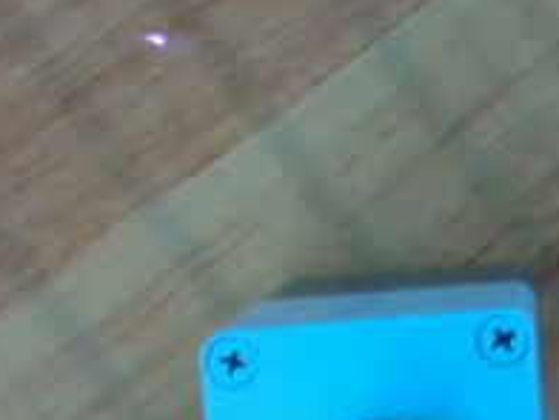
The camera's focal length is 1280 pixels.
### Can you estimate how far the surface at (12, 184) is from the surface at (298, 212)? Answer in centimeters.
Roughly 8 cm

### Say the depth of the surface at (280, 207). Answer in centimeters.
Roughly 38 cm

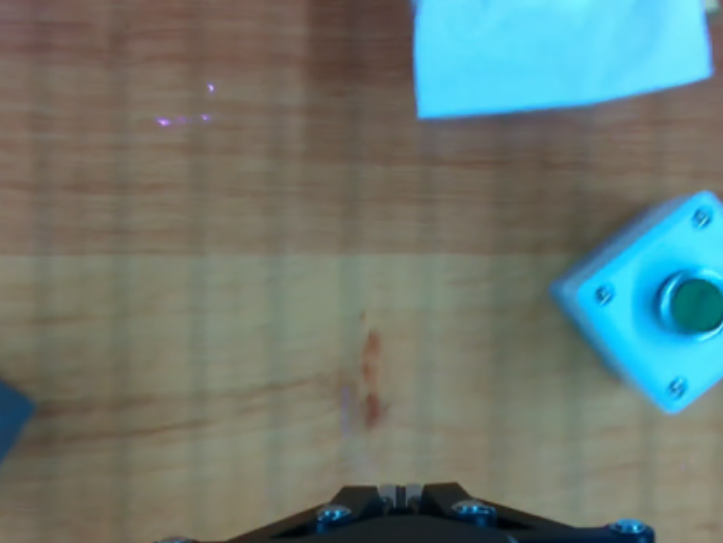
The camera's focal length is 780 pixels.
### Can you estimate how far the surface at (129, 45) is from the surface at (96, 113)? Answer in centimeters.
Roughly 4 cm

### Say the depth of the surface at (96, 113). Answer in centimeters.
Roughly 42 cm

